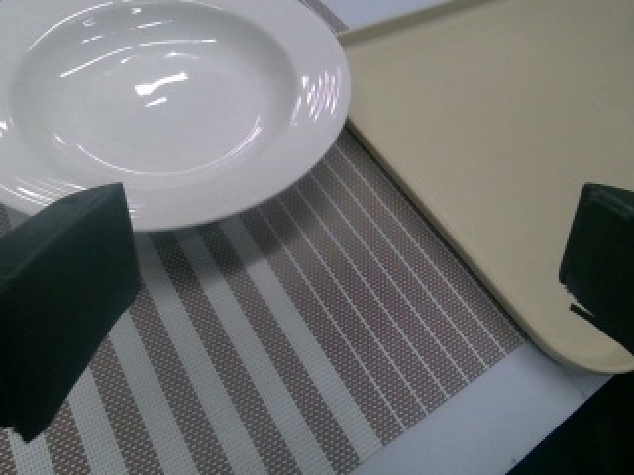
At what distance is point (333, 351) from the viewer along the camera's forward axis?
198 mm

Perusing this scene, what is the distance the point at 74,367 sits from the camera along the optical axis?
7.1 cm

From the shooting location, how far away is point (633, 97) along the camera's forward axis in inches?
12.43

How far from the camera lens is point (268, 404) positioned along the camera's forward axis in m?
0.183

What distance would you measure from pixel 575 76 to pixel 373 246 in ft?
0.748

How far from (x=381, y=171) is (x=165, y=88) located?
14.2 centimetres

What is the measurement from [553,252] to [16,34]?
0.326 metres

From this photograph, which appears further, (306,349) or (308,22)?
(308,22)

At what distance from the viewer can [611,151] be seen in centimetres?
28.3

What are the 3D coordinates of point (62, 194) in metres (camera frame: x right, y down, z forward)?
(-0.114, -0.019, 0.192)

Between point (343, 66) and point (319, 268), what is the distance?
12.2 cm

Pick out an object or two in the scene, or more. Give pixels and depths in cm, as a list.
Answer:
- placemat (298, 327): 20.2 cm
- plate (139, 97): 25.9 cm

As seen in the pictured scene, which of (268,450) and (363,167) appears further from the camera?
(363,167)

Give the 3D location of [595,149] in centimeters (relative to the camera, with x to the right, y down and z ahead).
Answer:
(18.5, -5.9, 28.3)

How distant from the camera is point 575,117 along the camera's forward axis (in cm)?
29.6

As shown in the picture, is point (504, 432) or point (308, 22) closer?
point (504, 432)

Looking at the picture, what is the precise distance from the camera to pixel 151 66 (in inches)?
10.74

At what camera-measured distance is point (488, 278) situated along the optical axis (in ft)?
0.713
